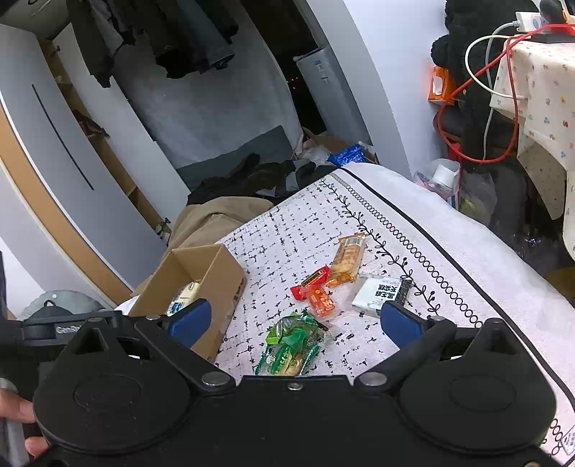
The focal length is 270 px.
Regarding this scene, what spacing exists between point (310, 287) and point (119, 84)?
2.060m

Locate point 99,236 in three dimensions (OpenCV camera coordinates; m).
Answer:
(-0.919, 0.004, 1.016)

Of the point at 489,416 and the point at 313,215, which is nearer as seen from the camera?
the point at 489,416

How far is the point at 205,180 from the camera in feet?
6.114

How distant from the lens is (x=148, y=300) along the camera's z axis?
446 millimetres

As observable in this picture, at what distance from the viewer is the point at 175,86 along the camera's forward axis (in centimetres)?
160.4

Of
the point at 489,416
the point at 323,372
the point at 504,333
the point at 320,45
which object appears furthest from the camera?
the point at 320,45

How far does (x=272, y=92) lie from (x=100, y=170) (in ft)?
4.451

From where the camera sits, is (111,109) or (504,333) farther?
(111,109)

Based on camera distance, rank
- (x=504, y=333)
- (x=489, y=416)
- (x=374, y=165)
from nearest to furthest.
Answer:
(x=489, y=416)
(x=504, y=333)
(x=374, y=165)

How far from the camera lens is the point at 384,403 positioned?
4.8cm

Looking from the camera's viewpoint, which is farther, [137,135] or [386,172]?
[137,135]

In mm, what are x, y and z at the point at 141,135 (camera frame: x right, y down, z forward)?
(-1095, -717, 1595)

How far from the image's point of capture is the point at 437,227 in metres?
0.362

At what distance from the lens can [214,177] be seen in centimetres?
184.3

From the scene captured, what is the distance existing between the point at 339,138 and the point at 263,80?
2.567 ft

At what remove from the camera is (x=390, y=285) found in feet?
1.034

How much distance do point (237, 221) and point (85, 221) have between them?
2.463 feet

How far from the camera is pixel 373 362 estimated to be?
276 millimetres

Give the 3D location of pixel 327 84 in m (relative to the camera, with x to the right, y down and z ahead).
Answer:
(0.180, -0.828, 1.286)

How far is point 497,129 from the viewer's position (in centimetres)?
51.4

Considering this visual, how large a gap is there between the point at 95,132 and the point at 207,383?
2.087 m

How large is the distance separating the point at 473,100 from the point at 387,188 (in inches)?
15.00
